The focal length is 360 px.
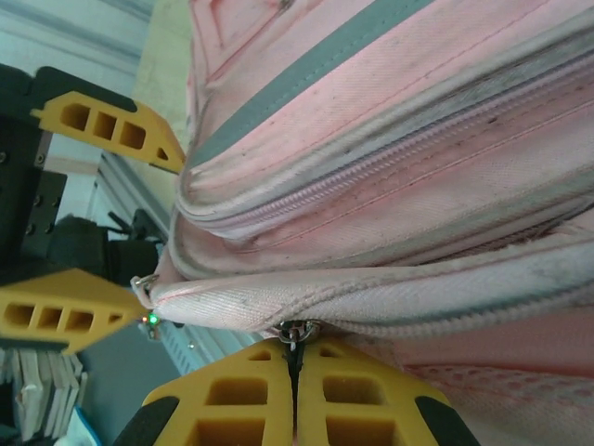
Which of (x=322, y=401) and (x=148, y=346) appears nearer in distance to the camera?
(x=322, y=401)

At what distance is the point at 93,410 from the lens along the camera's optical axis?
2.173 feet

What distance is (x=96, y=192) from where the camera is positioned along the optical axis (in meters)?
0.703

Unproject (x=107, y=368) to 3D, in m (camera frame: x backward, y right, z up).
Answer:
(-0.631, -0.336, -0.257)

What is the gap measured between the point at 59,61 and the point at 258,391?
0.687m

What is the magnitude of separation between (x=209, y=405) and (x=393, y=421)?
0.030 meters

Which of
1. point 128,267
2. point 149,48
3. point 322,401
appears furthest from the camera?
point 149,48

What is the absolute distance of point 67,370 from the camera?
0.680 meters

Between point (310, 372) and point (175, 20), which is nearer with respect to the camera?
point (310, 372)

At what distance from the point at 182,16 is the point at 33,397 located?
26.93 inches

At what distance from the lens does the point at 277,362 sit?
0.075 metres

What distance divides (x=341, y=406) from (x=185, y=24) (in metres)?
0.552

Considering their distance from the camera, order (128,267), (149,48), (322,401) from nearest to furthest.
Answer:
(322,401) → (128,267) → (149,48)

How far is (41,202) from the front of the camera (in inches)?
6.88

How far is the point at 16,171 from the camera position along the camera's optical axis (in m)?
0.151

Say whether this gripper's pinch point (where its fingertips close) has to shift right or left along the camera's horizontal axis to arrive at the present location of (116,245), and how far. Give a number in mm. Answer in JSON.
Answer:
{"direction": "left", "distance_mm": 226}

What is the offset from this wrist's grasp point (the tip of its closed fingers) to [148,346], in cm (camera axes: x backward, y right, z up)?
(-43.4, -22.2, -14.6)

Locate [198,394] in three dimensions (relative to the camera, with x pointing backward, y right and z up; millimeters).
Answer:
(-64, -18, -30)

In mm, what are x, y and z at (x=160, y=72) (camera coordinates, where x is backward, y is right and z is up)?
(-542, -209, 224)

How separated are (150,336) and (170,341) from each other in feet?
0.110

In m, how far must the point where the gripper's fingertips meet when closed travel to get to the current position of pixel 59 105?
0.138

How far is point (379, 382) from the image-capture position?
6.8cm

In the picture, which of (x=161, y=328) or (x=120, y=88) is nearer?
(x=161, y=328)

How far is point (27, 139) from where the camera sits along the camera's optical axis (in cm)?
14.7

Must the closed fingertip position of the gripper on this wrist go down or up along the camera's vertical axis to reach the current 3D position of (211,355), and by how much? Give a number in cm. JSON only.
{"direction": "down", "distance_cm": 11.7}

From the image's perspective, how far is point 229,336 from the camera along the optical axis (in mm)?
393

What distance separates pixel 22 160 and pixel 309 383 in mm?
155
